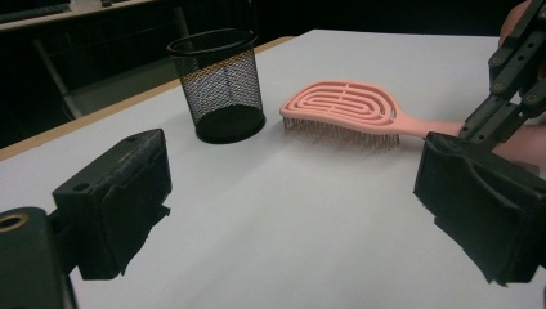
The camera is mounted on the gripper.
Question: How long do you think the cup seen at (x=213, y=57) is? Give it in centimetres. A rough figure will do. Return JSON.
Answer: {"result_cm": 13}

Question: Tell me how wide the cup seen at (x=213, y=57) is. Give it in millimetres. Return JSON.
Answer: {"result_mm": 76}

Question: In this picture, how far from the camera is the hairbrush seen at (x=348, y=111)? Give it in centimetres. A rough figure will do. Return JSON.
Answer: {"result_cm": 26}

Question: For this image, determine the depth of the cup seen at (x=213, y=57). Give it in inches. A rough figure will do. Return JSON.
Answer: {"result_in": 10}

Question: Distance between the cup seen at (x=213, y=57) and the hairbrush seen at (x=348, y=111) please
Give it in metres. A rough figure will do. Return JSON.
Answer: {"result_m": 0.13}

